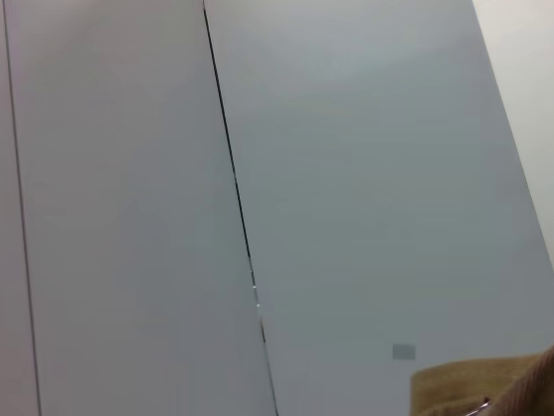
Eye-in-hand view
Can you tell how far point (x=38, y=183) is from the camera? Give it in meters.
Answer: 0.601 meters.
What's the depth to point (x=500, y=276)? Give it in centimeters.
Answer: 77.2 centimeters.
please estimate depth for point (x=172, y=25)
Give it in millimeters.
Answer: 932 millimeters.
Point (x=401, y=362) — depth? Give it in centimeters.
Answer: 80.7 centimeters.
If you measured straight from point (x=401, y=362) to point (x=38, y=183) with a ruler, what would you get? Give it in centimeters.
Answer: 50.5 centimeters.
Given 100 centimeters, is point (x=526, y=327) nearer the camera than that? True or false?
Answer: True.
